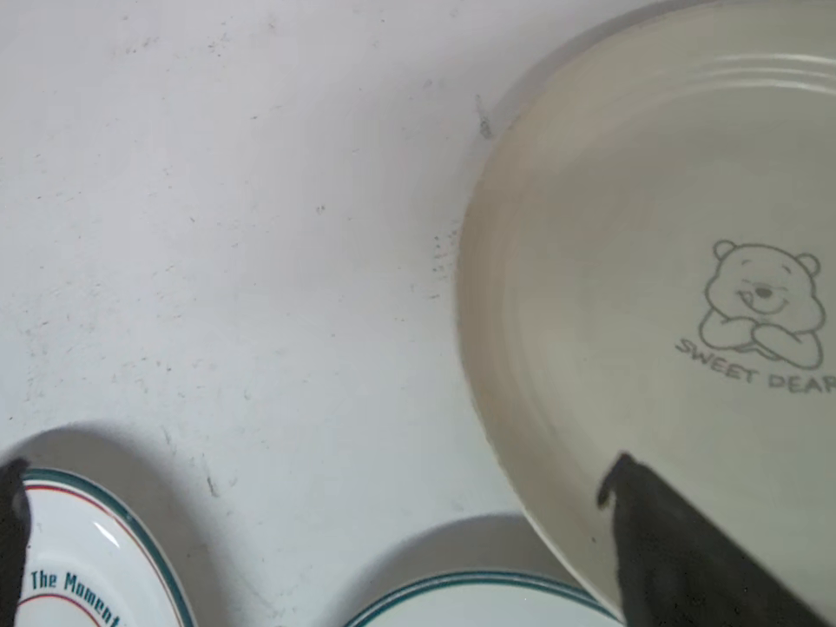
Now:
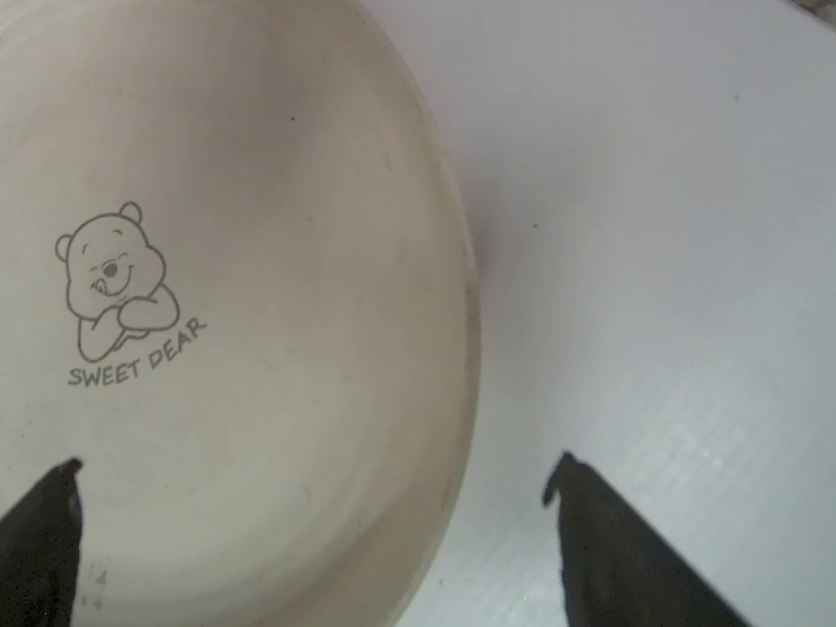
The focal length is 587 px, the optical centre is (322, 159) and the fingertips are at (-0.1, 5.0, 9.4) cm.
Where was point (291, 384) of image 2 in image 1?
out of view
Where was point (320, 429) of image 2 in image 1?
out of view
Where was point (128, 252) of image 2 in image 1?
[789, 289]
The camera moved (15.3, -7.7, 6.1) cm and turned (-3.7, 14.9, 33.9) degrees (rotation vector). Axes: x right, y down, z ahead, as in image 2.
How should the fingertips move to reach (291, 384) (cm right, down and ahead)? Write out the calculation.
Same point in image 1: out of view, so can't triangulate
Depth by eye ≈ 15.5 cm
Right of the camera ≈ -0.8 cm
Down from the camera ≈ 5.6 cm
Offset = (right, down, depth) - fingertips = (-0.8, 5.6, 15.5) - (-0.1, 5.0, 9.4) = (-0.7, 0.6, 6.1) cm
If I closed now, would that point be between the fingertips? no
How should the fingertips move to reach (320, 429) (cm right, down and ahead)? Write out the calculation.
Same point in image 1: out of view, so can't triangulate
Depth by eye ≈ 15.3 cm
Right of the camera ≈ 0.0 cm
Down from the camera ≈ 6.6 cm
Offset = (right, down, depth) - fingertips = (0.0, 6.6, 15.3) - (-0.1, 5.0, 9.4) = (0.1, 1.6, 5.9) cm
If I closed now, would that point be between the fingertips? no
